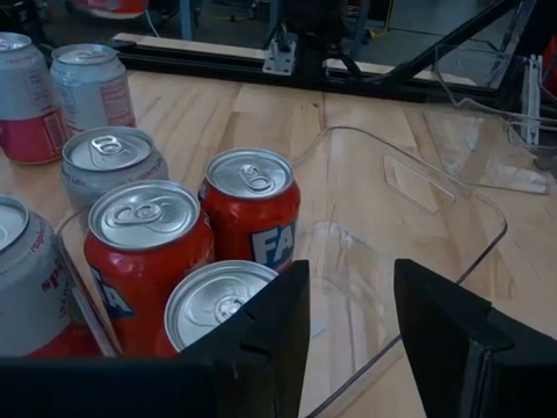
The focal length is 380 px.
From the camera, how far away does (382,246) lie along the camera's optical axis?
0.375m

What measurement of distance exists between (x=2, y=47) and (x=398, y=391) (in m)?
0.456

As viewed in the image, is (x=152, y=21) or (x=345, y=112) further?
(x=152, y=21)

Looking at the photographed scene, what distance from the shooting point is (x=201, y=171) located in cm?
45.5

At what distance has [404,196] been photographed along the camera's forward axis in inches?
17.43

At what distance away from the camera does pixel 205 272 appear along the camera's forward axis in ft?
0.570

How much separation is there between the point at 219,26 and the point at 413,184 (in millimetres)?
3536

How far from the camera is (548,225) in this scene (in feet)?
1.363

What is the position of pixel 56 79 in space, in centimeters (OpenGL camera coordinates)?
(-20.8, 12.2, -37.3)

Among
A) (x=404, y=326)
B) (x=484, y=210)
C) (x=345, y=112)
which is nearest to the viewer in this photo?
(x=404, y=326)

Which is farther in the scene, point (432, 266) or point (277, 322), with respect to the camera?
point (432, 266)

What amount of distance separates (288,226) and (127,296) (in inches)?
3.85

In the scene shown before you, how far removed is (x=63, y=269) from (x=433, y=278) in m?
0.202

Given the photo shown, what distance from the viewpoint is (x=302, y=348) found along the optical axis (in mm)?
86

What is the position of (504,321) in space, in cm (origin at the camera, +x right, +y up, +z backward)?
(4.1, -2.0, -6.4)

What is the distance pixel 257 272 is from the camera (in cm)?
17.6

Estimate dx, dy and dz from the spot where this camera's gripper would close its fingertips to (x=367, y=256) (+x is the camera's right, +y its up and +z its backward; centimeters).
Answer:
(6.7, -2.6, -25.6)

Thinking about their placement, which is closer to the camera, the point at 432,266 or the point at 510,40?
the point at 432,266

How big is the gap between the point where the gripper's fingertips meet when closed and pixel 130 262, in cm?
12.0

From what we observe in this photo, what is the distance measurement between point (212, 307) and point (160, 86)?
549 millimetres

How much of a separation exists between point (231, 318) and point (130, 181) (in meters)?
0.197

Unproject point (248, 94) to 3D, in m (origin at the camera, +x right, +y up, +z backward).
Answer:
(-0.048, 0.189, -0.631)

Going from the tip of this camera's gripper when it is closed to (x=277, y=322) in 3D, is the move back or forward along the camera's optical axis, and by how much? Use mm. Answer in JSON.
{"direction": "back", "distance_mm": 40}

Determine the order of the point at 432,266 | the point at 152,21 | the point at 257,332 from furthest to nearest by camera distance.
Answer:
the point at 152,21 > the point at 432,266 > the point at 257,332

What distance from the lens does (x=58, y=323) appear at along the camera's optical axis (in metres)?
0.225

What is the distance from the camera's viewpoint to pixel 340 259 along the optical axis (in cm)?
35.9

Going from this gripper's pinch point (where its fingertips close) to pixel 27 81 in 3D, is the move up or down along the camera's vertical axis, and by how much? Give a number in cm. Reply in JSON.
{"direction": "up", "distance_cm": 14.3}
